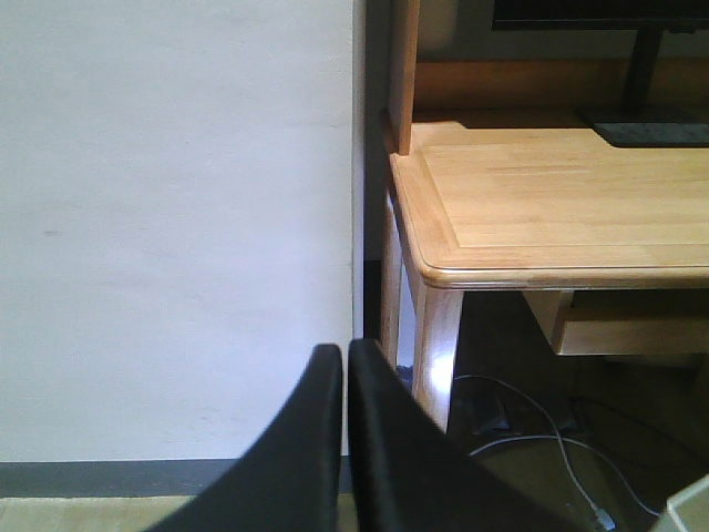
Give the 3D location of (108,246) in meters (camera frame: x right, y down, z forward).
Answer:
(-0.350, 0.004, 0.825)

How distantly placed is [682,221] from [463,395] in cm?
86.8

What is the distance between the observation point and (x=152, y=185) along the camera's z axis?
775 millimetres

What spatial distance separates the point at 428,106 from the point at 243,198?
1.221 feet

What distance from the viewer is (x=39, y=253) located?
83.1 cm

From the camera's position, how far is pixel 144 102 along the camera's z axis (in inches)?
28.17

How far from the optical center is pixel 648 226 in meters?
0.579

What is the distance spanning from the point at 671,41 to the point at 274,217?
0.737 metres

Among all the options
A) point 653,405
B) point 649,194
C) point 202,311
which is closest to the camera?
point 649,194

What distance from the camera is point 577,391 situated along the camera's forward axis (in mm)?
1367

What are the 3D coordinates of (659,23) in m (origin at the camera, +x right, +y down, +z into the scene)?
(0.430, -0.299, 0.751)

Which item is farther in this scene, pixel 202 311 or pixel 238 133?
pixel 202 311

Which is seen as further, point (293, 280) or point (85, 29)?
point (293, 280)

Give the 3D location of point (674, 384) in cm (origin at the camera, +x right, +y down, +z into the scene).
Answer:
(83.2, 35.2, 139.4)

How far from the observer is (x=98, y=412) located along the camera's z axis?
0.998 m

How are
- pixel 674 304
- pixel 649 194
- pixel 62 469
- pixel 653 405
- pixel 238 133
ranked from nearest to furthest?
pixel 674 304, pixel 649 194, pixel 238 133, pixel 62 469, pixel 653 405

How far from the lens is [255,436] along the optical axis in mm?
1032

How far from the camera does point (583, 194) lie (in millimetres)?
646

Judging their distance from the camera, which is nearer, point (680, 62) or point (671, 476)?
point (680, 62)

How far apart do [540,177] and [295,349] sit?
1.583ft

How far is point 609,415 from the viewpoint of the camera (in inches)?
51.53

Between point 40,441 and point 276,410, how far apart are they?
45.0 centimetres

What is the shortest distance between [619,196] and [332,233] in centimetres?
38.0
